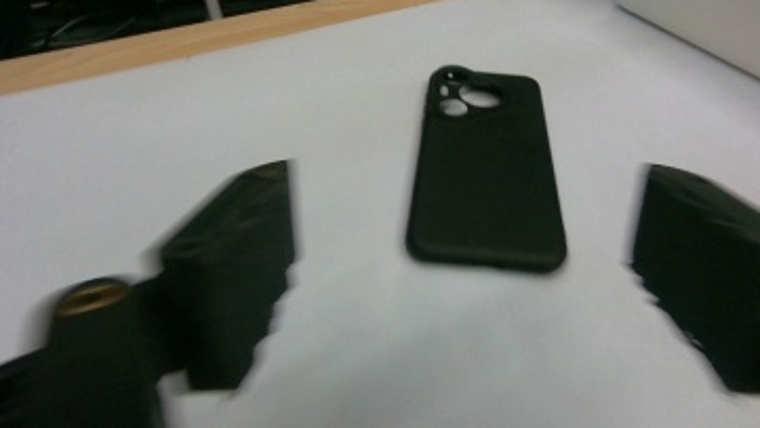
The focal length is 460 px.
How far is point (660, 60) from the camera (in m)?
0.368
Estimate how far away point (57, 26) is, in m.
1.581
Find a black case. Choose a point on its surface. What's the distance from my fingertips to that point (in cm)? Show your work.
Where the fingertips would meet: at (462, 205), depth ≈ 11.4 cm
Black case: at (487, 169), depth ≈ 25.2 cm
Ahead = object depth − fingertip depth = 25.2 − 11.4 = 13.8 cm
Right of the fingertips ≈ 2.6 cm
Down from the fingertips ≈ -1.1 cm
Straight-line distance = √(ahead² + right² + down²) = √(13.8² + 2.6² + (-1.1)²) = 14.1 cm
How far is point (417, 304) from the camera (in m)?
0.202
